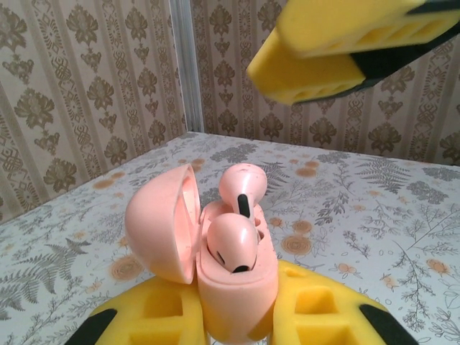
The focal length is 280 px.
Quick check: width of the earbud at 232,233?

1.2 centimeters

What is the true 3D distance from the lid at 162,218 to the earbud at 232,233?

1.7 centimeters

